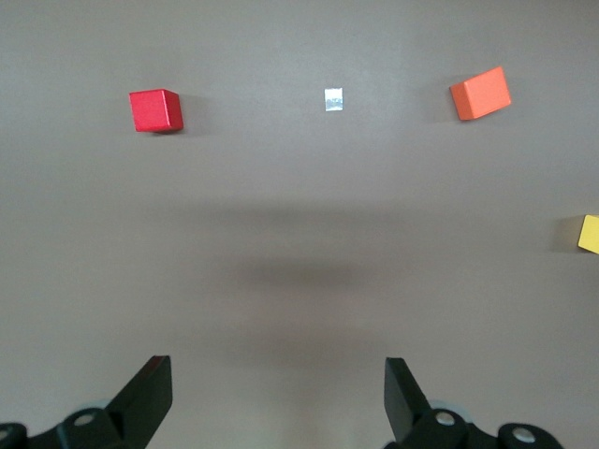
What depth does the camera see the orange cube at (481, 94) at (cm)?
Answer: Approximately 45.9 centimetres.
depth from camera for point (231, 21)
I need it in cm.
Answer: Around 48.7 centimetres.
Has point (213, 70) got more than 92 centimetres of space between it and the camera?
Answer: No.
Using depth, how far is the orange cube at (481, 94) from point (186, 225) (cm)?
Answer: Somewhere around 45.1 centimetres.
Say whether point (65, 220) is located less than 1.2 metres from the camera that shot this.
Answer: Yes.
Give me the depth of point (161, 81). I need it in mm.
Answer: Looks like 509 millimetres.
